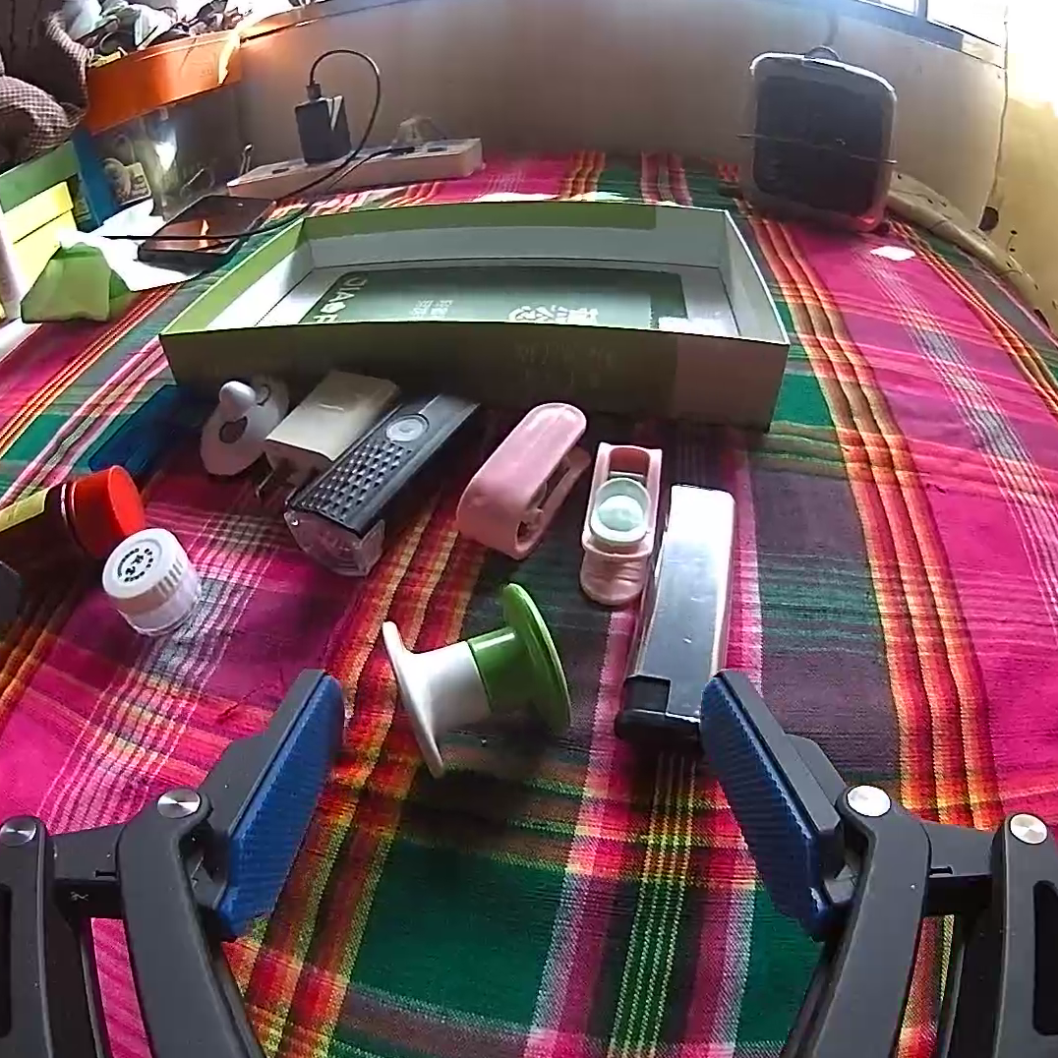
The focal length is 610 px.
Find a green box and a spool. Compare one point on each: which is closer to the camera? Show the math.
Green box: pixel (599, 306), depth: about 26.7 cm
Spool: pixel (451, 687), depth: about 11.4 cm
Compare the depths: 11.4 < 26.7
Closer: spool
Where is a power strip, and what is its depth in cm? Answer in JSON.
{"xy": [440, 159], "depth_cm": 46.5}
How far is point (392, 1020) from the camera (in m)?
0.085
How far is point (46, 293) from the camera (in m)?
0.306
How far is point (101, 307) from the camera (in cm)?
31.9
